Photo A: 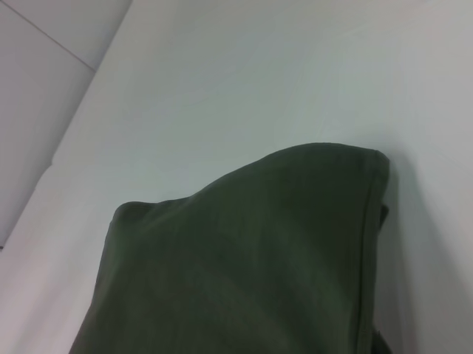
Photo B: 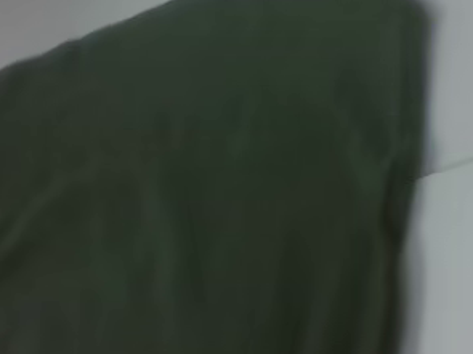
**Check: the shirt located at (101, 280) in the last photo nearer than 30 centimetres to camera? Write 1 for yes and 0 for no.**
0

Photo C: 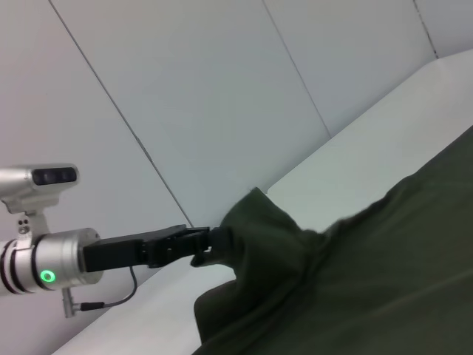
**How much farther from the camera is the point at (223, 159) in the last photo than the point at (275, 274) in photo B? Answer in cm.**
50.9 centimetres

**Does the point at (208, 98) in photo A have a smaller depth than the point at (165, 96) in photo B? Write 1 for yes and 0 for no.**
1

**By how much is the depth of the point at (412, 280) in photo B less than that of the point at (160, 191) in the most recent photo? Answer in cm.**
48.9 centimetres

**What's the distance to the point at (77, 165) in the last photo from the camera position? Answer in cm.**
roughly 77.7 centimetres

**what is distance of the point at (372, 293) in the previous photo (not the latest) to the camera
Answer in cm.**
roughly 36.1 centimetres

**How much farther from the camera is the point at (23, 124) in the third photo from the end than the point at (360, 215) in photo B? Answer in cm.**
40.7 centimetres

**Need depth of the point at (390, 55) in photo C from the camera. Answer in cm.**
roughly 108.9 centimetres

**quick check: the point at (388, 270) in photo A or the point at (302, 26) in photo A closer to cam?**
the point at (388, 270) in photo A

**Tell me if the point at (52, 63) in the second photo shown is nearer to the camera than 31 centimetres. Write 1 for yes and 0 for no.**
0

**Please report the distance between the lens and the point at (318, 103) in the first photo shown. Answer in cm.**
roughly 34.1 centimetres

